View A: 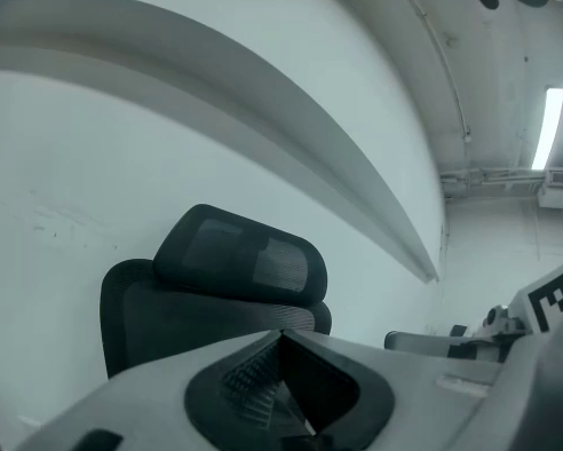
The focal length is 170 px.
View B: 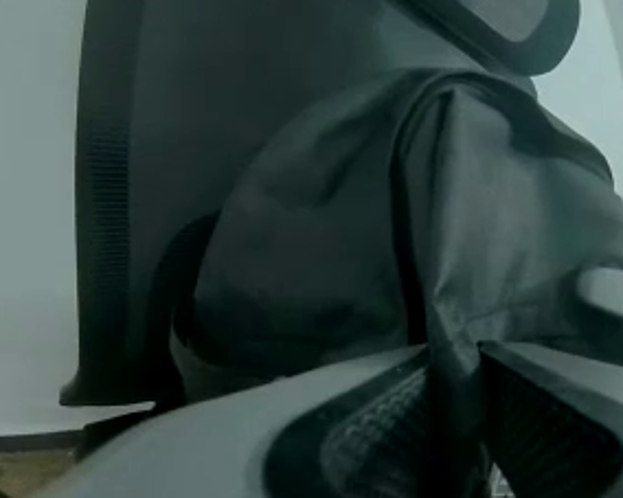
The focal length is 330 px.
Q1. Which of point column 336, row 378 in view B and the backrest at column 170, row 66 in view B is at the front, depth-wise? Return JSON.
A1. {"estimate": "point column 336, row 378 in view B"}

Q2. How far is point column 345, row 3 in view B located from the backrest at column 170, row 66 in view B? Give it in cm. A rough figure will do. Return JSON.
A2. {"estimate_cm": 16}

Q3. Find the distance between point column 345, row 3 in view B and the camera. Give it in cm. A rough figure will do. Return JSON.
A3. {"estimate_cm": 26}

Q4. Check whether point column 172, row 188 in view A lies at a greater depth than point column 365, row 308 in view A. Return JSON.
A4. {"estimate": false}

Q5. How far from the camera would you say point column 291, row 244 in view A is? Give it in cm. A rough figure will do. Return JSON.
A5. {"estimate_cm": 45}

